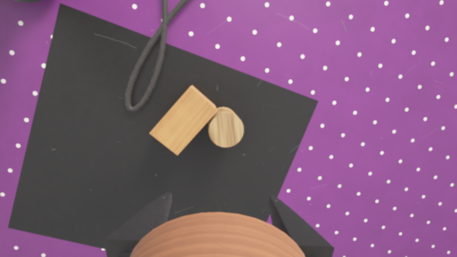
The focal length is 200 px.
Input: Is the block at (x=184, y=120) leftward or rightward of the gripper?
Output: left
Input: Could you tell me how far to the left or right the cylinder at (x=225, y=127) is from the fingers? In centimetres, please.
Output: right 0.4 cm
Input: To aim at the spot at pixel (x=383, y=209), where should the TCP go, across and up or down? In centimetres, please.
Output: right 23.8 cm; down 12.4 cm
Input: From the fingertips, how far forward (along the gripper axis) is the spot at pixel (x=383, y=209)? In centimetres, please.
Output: about 12.2 cm
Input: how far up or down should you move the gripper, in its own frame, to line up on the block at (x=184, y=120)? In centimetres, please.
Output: up 3.3 cm
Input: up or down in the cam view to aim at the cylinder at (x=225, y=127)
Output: up
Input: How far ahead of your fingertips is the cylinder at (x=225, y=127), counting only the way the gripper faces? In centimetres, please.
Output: about 7.5 cm
